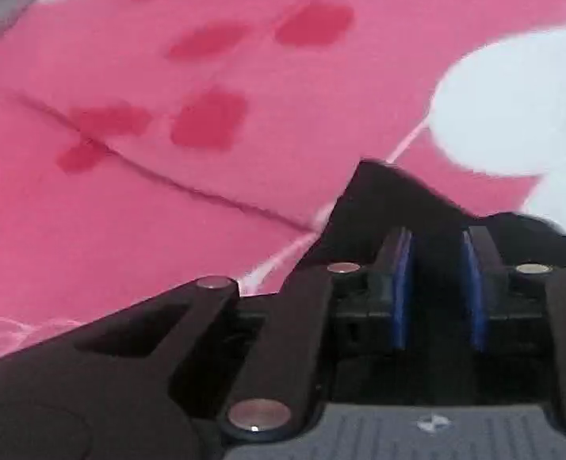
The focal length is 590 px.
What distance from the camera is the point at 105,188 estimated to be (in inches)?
10.19

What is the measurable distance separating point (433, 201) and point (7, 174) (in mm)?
226

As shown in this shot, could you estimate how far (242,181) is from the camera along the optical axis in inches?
9.28

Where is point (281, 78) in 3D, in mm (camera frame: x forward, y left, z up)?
(268, 1, 69)

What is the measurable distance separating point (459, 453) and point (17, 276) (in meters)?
0.224

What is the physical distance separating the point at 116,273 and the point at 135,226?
23 millimetres

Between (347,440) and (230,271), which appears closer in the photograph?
(347,440)

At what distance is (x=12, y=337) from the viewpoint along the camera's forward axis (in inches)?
8.64

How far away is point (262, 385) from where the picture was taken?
2.75 inches

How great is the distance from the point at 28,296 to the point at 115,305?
0.045m

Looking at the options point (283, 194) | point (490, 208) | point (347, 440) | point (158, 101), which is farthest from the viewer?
point (158, 101)

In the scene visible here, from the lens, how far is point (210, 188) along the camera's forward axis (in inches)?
9.40

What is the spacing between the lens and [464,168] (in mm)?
207

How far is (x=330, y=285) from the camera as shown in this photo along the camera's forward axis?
94 millimetres

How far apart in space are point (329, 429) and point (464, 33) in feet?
0.748

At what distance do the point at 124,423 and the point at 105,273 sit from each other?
172 millimetres

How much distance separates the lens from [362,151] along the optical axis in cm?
22.7

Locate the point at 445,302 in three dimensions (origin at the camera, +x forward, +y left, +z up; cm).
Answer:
(13.6, -3.7, -1.8)

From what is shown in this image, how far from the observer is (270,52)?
28.3cm

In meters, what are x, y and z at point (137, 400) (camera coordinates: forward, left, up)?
(0.067, 0.018, -0.020)

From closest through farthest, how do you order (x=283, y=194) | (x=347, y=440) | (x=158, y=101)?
(x=347, y=440) → (x=283, y=194) → (x=158, y=101)

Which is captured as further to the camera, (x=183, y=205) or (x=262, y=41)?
(x=262, y=41)

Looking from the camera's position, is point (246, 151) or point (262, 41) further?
point (262, 41)
